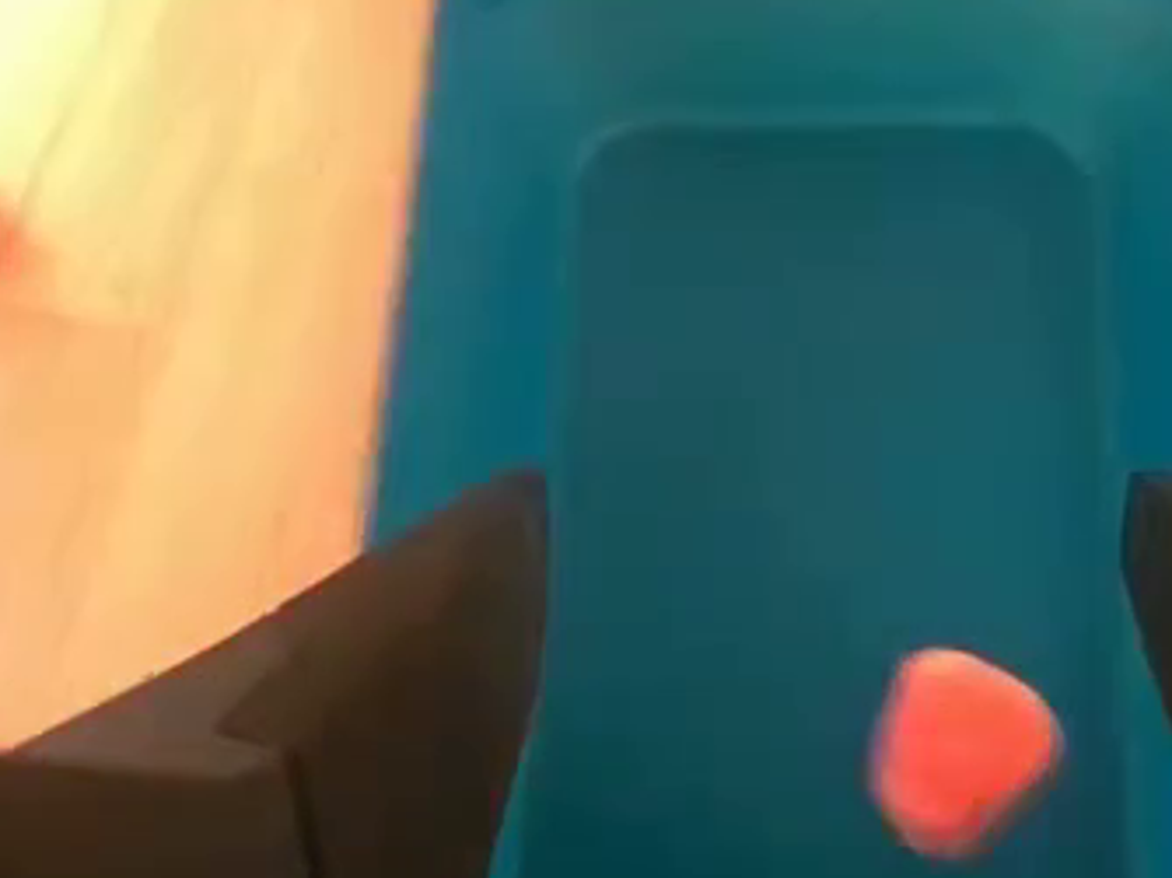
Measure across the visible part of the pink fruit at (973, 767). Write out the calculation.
True span ≈ 2.6 cm
Edge pixels: (881, 721), (1031, 796)
Apparent span = √((1031 − 881)² + (796 − 721)²) = 168 px
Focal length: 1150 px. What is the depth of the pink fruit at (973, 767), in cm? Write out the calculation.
Distance from the camera = focal length × true span / apparent span = 1150 × 2.6 / 168 = 17.8 cm
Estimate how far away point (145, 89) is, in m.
0.262
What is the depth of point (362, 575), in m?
0.079
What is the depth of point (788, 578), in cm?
21.5
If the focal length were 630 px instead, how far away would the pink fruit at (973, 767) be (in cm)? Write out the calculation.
Distance from the camera = focal length × true span / apparent span = 630 × 2.6 / 168 = 9.8 cm
